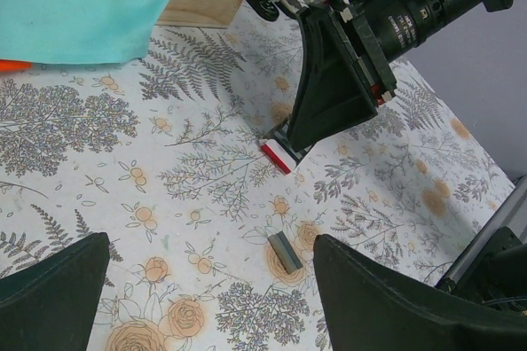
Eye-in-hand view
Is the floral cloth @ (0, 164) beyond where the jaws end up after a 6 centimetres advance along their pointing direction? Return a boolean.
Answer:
true
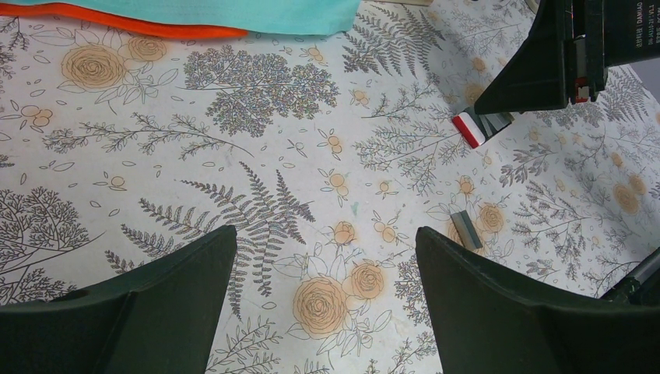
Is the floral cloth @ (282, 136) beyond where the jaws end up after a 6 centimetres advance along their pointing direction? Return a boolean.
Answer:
true
